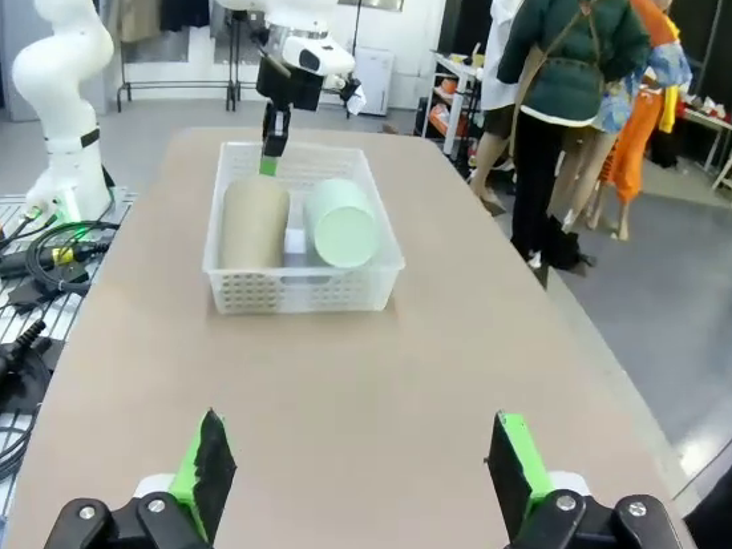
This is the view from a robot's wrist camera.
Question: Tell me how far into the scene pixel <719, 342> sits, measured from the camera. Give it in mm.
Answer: I'd say 1987 mm.

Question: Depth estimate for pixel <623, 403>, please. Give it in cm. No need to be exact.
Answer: Roughly 160 cm from the viewpoint.

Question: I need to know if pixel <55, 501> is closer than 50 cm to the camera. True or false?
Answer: True.

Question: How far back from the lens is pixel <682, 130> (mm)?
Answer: Approximately 4275 mm.

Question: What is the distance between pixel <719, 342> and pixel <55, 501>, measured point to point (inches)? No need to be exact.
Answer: About 105 in.

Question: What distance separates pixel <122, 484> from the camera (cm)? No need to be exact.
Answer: Roughly 33 cm from the viewpoint.

